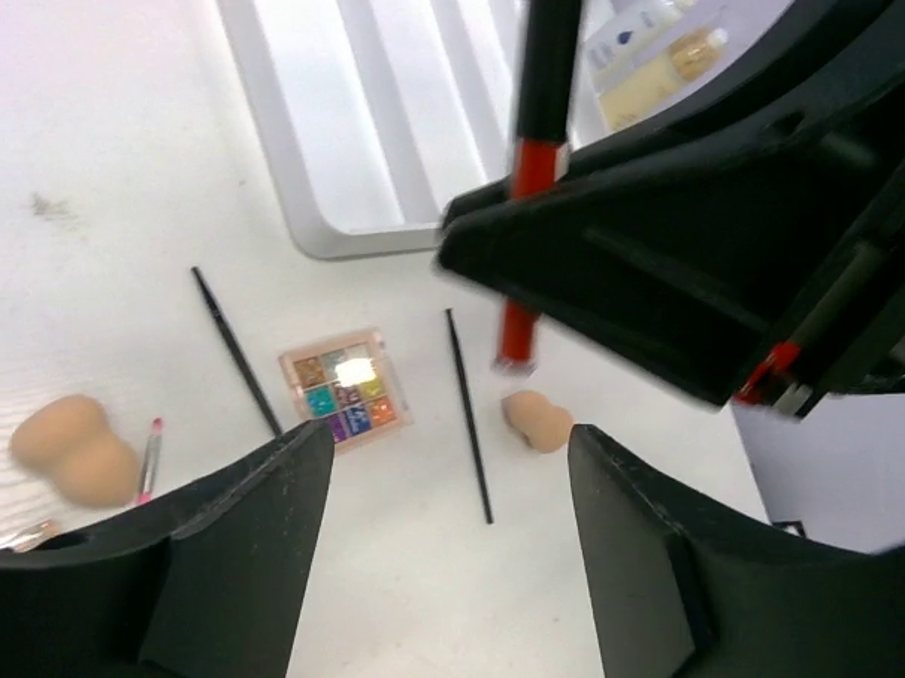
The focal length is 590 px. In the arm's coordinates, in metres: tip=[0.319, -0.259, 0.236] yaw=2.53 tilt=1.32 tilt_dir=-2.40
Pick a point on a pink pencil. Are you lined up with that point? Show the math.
Pink pencil: at (151, 462)
Going straight down, the gripper lands at: (201, 510)
Error right in the picture ≈ -0.029 m
Error up in the picture ≈ 0.022 m
Picture right, in the arm's axes = (cos(yaw), sin(yaw)) = (cos(2.53), sin(2.53)) = (-0.819, 0.574)
Picture up, in the arm's axes = (-sin(yaw), cos(yaw)) = (-0.574, -0.819)
Move = error right × picture right + error up × picture up = -0.029 × (-0.819, 0.574) + 0.022 × (-0.574, -0.819) = (0.011, -0.035) m
New position = tip + move = (0.319, -0.259) + (0.011, -0.035) = (0.330, -0.294) m
Distance to move = √(0.011² + (-0.035)²) = 0.037 m
Lined up (within 0.02 m)? 0.037 ≥ 0.02, so no
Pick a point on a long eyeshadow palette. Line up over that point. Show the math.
Long eyeshadow palette: at (339, 377)
Going straight down, the gripper lands at: (201, 510)
Error right in the picture ≈ 0.070 m
Error up in the picture ≈ 0.088 m
Picture right, in the arm's axes = (cos(yaw), sin(yaw)) = (cos(2.53), sin(2.53)) = (-0.819, 0.574)
Picture up, in the arm's axes = (-sin(yaw), cos(yaw)) = (-0.574, -0.819)
Move = error right × picture right + error up × picture up = 0.070 × (-0.819, 0.574) + 0.088 × (-0.574, -0.819) = (-0.108, -0.032) m
New position = tip + move = (0.319, -0.259) + (-0.108, -0.032) = (0.211, -0.291) m
Distance to move = √((-0.108)² + (-0.032)²) = 0.113 m
Lined up before moving (within 0.02 m)? 0.113 ≥ 0.02, so no
